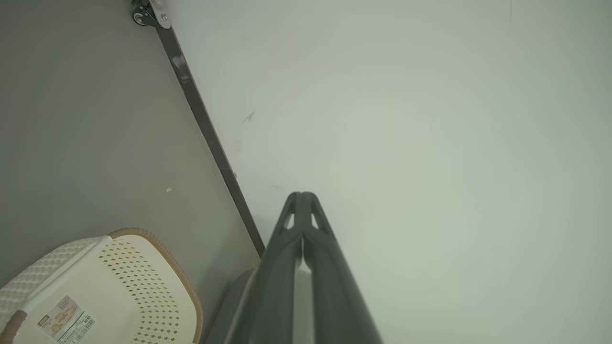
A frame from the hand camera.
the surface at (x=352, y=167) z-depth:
74.7 centimetres
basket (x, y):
(x=120, y=291)
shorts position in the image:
Shorts not found
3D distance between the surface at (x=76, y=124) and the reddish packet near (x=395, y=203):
Not visible
